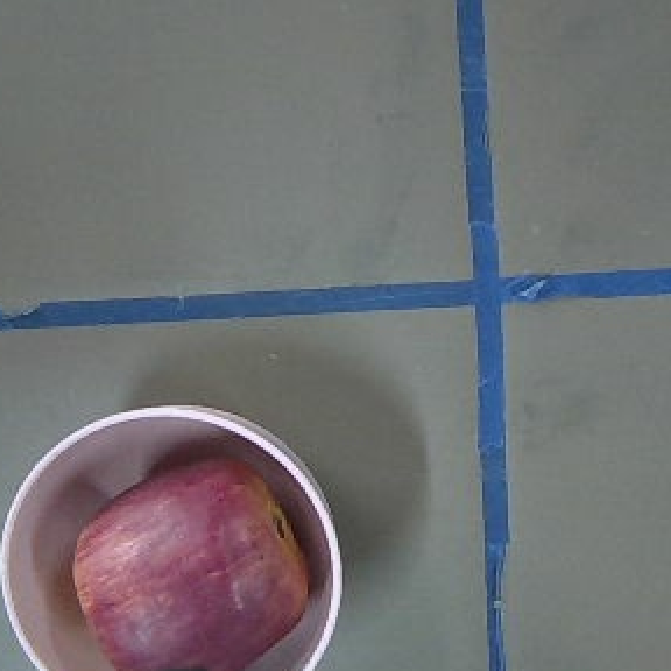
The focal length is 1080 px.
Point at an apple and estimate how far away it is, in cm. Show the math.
Location: (187, 569)
Endpoints: (90, 626), (288, 527)
Apparent size = sqrt((288 - 90)**2 + (626 - 527)**2) = 221 px
True size ~ 7.2 cm
Distance = focal length * true size / apparent size = 1080 * 7.2 / 221 = 35.2 cm
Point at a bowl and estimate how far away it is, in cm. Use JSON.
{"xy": [119, 448], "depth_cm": 40.2}
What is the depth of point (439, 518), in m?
0.423
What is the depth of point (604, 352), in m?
0.411
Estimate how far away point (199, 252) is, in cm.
41.0
